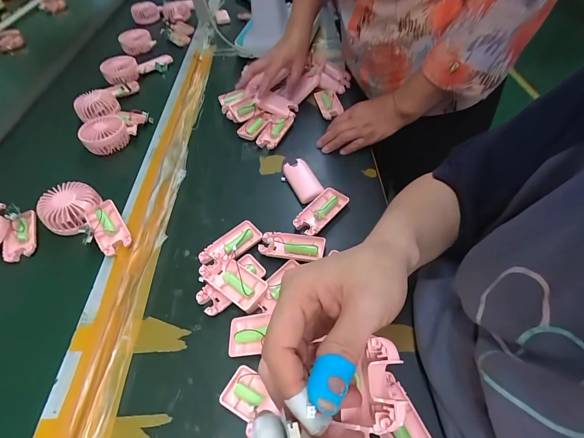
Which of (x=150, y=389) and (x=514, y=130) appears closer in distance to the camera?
(x=514, y=130)

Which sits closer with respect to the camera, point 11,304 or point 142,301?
point 142,301

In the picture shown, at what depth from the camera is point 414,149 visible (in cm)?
62.6

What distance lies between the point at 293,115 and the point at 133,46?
573 millimetres

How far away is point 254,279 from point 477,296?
0.835ft

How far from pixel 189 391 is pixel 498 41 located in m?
0.565

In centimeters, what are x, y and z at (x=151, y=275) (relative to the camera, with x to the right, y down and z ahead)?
(-20.9, 8.5, 45.3)

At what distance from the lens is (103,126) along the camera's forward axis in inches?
23.08

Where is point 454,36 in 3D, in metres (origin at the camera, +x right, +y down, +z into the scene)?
(0.211, -0.238, 0.395)

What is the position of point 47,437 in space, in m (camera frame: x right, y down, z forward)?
(-0.257, 0.229, 0.320)

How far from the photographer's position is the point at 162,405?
349 mm

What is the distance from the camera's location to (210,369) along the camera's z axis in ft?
1.203

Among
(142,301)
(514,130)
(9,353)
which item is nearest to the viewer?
(514,130)

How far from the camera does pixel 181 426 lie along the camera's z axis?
335 millimetres

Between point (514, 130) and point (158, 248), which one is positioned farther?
point (158, 248)

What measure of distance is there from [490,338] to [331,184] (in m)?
0.316

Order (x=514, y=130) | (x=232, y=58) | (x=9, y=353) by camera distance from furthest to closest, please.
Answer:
(x=232, y=58) > (x=9, y=353) > (x=514, y=130)

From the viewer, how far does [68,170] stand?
0.826 m

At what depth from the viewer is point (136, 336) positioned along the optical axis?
0.397 meters

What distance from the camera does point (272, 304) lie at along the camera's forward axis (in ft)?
1.343

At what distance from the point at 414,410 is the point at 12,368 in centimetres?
58.5

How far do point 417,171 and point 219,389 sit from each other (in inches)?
22.62

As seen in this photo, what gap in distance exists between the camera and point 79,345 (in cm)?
37.7
